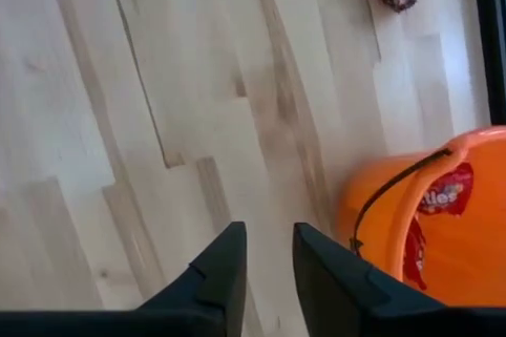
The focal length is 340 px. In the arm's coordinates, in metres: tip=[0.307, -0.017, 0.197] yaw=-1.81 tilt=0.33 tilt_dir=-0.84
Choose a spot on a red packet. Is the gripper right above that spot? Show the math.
Red packet: at (446, 197)
Spot straight below the gripper: (214, 183)
Offset right in the image: about 0.209 m
Offset up in the image: about -0.013 m
Image right, in the arm's axes = (cos(yaw), sin(yaw)) = (cos(-1.81), sin(-1.81)) = (-0.237, -0.972)
Image up, in the arm's axes = (-sin(yaw), cos(yaw)) = (0.972, -0.237)
Move = offset right * image right + offset up * image up = 0.209 * (-0.237, -0.972) + (-0.013) * (0.972, -0.237) = (-0.062, -0.200) m
New position = tip + move = (0.307, -0.017) + (-0.062, -0.200) = (0.245, -0.217) m
Length of the move = sqrt((-0.062)^2 + (-0.200)^2) = 0.209 m
Lined up (within 0.02 m)? 0.209 >= 0.02, so no
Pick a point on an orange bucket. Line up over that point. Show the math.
Orange bucket: at (502, 252)
Spot straight below the gripper: (214, 183)
Offset right in the image: about 0.237 m
Offset up in the image: about -0.056 m
Image right, in the arm's axes = (cos(yaw), sin(yaw)) = (cos(-1.81), sin(-1.81)) = (-0.237, -0.972)
Image up, in the arm's axes = (-sin(yaw), cos(yaw)) = (0.972, -0.237)
Move = offset right * image right + offset up * image up = 0.237 * (-0.237, -0.972) + (-0.056) * (0.972, -0.237) = (-0.111, -0.217) m
New position = tip + move = (0.307, -0.017) + (-0.111, -0.217) = (0.196, -0.234) m
Length of the move = sqrt((-0.111)^2 + (-0.217)^2) = 0.244 m
Already lined up (within 0.02 m)? 0.244 >= 0.02, so no
